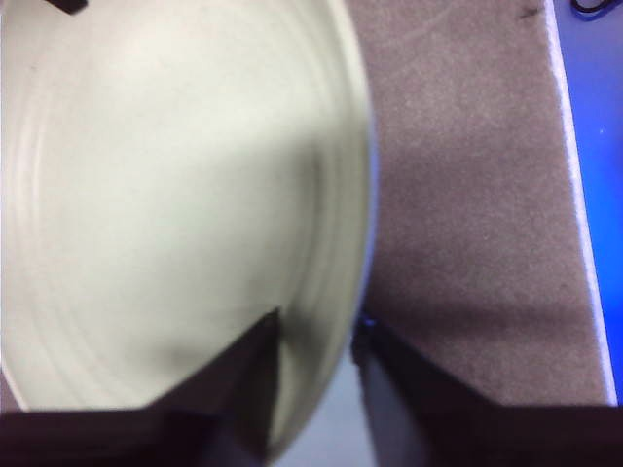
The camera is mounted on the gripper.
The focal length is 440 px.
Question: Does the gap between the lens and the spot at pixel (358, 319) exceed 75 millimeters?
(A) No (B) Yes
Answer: B

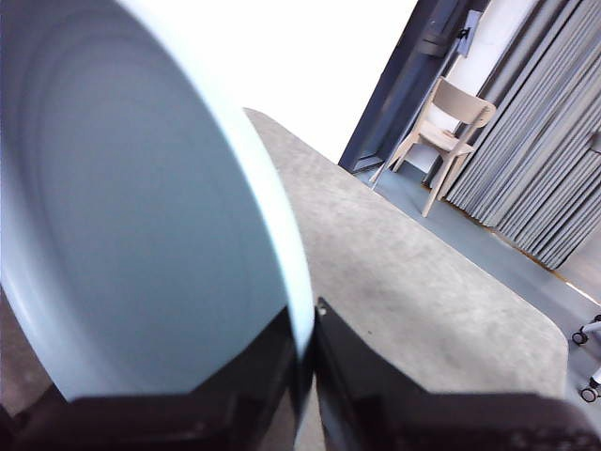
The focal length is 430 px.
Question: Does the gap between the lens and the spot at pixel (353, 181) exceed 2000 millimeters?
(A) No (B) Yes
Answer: A

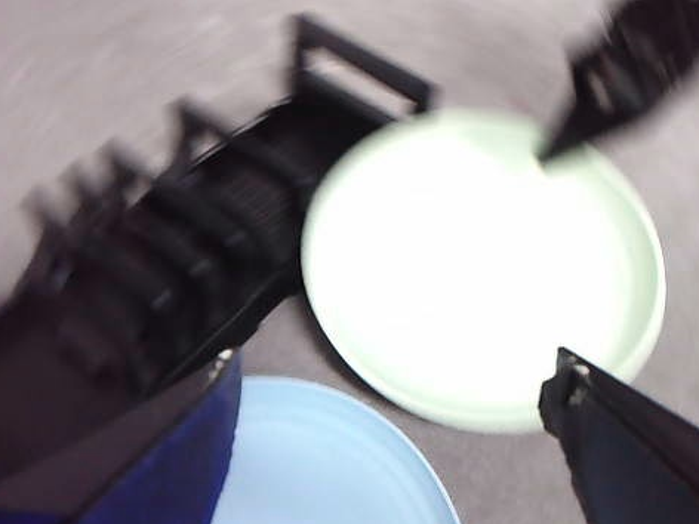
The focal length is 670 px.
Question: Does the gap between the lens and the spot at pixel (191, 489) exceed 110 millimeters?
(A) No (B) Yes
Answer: A

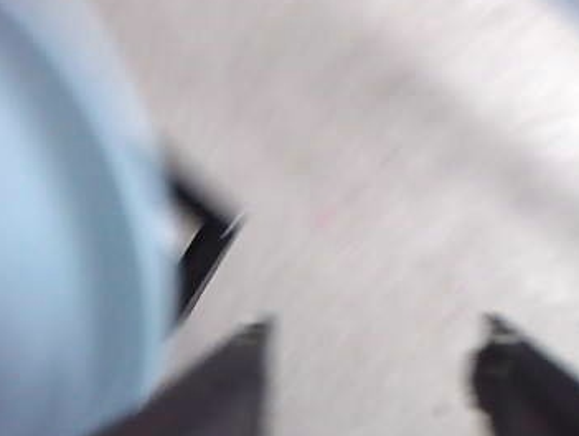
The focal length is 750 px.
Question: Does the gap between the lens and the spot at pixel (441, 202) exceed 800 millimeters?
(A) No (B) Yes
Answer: A

